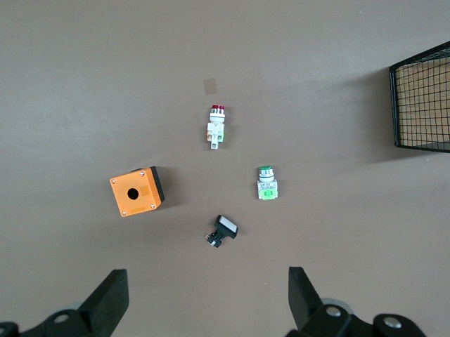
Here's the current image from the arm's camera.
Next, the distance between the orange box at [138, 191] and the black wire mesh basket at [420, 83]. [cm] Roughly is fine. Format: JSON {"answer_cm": 56}
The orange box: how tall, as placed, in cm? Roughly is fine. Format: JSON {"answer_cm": 6}
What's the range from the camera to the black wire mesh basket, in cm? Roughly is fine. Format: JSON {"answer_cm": 51}
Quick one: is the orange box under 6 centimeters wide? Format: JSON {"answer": false}
